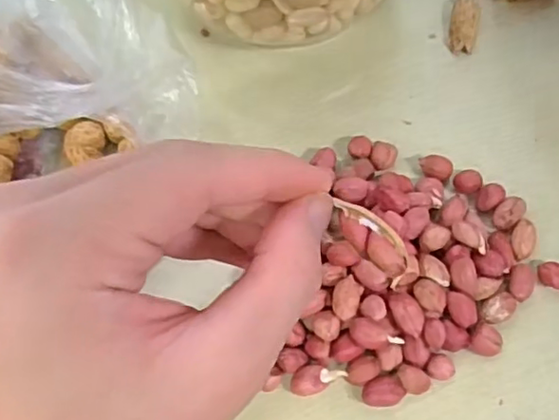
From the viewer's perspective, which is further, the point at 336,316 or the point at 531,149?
the point at 531,149

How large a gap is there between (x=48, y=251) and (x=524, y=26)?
0.777 ft

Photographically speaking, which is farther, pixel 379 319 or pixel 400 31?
pixel 400 31

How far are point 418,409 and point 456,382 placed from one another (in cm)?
1.7

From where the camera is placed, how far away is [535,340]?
0.208 metres

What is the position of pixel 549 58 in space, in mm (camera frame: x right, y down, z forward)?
(122, -68, 264)

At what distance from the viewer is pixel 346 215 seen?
0.179 m

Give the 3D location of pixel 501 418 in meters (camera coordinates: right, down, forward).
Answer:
(0.078, 0.073, 0.197)

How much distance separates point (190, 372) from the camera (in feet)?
0.470

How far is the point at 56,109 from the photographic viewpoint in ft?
0.682

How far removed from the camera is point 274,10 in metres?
0.249

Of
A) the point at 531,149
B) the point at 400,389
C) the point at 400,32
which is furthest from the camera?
the point at 400,32

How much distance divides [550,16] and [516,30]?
0.060ft

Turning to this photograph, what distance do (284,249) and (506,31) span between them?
18.1 centimetres

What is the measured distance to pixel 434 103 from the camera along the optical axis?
260 mm

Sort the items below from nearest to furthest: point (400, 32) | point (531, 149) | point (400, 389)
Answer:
point (400, 389) < point (531, 149) < point (400, 32)

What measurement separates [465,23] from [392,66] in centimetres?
3.8

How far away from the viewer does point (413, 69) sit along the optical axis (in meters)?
0.268

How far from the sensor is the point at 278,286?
0.155 m

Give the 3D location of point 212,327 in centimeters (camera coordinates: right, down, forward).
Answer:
(-1.6, 2.9, 14.7)

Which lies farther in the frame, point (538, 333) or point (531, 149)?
point (531, 149)

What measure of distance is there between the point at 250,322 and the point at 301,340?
67 mm

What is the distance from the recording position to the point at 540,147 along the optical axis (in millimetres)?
244
